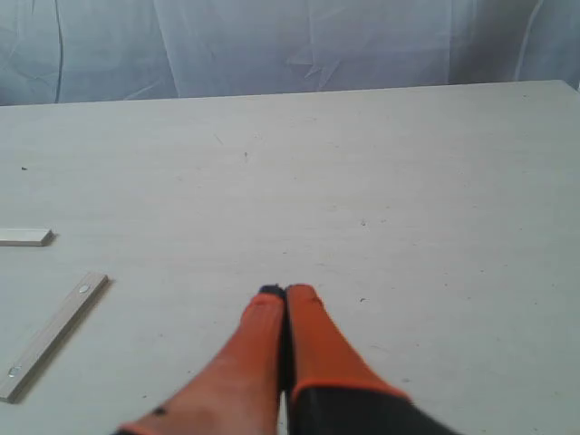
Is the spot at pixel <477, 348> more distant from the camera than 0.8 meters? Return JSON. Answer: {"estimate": false}
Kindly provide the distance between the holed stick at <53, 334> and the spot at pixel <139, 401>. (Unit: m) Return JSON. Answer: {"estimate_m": 0.094}
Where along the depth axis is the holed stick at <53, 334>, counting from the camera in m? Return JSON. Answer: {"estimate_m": 0.330}
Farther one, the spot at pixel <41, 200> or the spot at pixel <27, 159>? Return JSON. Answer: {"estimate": "spot at pixel <27, 159>"}
